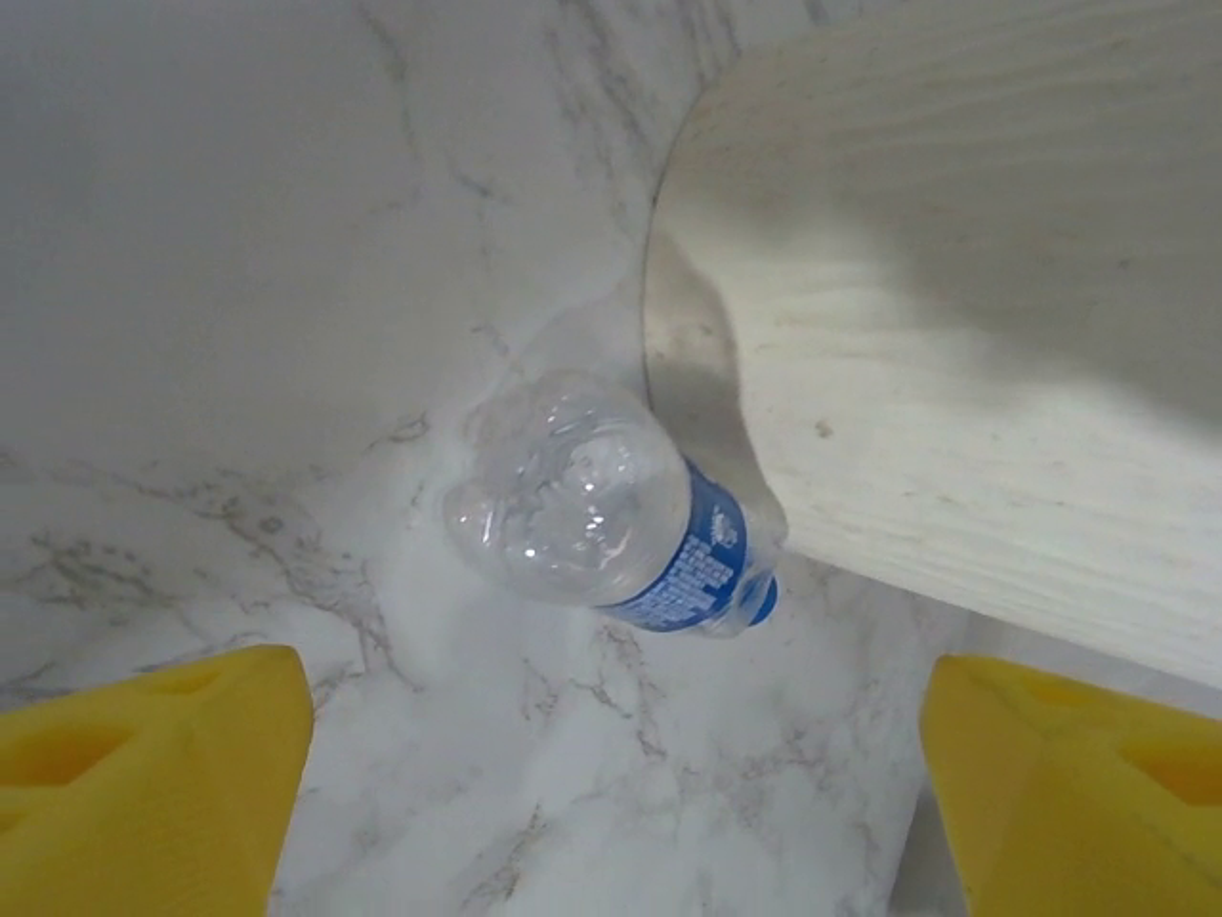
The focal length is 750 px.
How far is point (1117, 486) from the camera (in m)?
0.180
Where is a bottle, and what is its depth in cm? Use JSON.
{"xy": [579, 507], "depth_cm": 18.2}
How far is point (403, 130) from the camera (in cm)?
19.2
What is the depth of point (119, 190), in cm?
14.7
